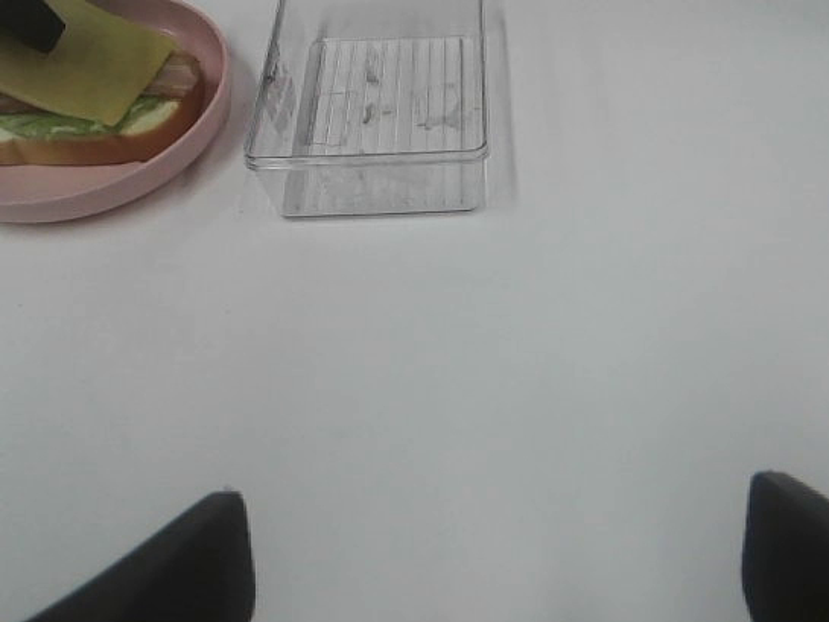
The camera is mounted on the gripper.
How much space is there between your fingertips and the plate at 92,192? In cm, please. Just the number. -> 39.0
